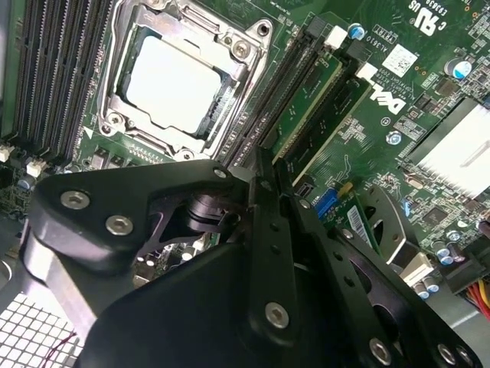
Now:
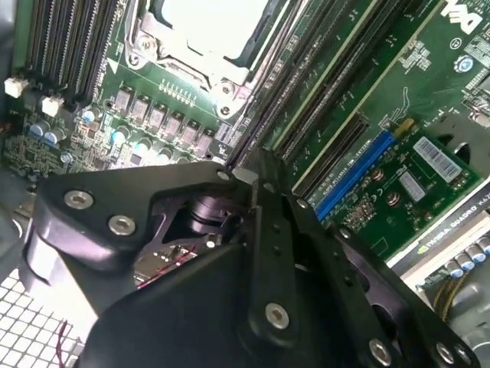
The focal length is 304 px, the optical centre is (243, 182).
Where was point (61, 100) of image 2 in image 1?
[43, 162]
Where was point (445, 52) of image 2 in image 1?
[378, 128]
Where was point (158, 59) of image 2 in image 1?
[126, 130]
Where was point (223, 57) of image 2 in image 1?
[182, 131]
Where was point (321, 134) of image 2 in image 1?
hidden
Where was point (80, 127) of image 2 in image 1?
hidden
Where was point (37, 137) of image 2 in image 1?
[24, 189]
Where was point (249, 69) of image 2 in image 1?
[205, 140]
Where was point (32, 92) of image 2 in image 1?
[17, 157]
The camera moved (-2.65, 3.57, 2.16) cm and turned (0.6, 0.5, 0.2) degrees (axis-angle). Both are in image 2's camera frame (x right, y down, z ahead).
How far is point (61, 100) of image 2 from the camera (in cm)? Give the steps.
Same point in image 1: (43, 162)
Lens distortion: small
Without the rotation = (43, 162) rotated by (-0.6, -0.5, -0.2) degrees = (39, 166)
Disparity in y = 166 − 100 = 66 px
Pixels from centre = 166 − 182 = -16 px
Depth = (focal length × move down − pixels from centre × move ahead) / disparity = (304 × 3.57 − (-16) × 2.16) / 66 = (1085.28 − (-34.56)) / 66 = 1119.84 / 66 = 17.0 cm
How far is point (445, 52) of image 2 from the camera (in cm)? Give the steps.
Same point in image 1: (378, 128)
Lens distortion: small
Without the rotation = (378, 128) rotated by (-0.6, -0.5, -0.2) degrees = (374, 131)
Disparity in y = 131 − 52 = 79 px
Pixels from centre = 131 − 182 = -51 px
Depth = (focal length × move down − pixels from centre × move ahead) / disparity = (304 × 3.57 − (-51) × 2.16) / 79 = (1085.28 − (-110.16)) / 79 = 1195.44 / 79 = 15.1 cm
